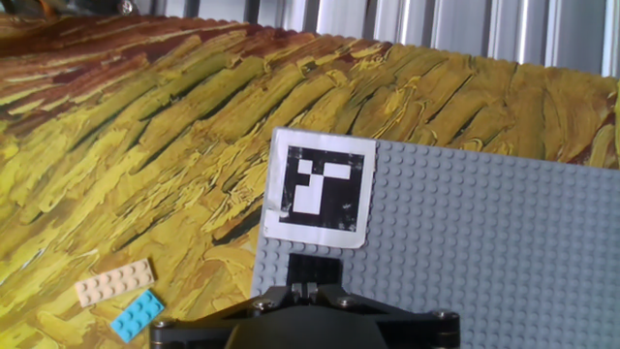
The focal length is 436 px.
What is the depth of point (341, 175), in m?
0.281
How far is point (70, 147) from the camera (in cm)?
28.6
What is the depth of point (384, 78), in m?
0.289
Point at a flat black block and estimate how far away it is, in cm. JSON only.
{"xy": [315, 263], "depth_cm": 27.7}
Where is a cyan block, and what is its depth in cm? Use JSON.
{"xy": [135, 315], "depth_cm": 27.5}
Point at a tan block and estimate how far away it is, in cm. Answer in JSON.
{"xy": [114, 282], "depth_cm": 27.7}
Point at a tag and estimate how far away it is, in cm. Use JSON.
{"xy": [319, 189], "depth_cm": 28.1}
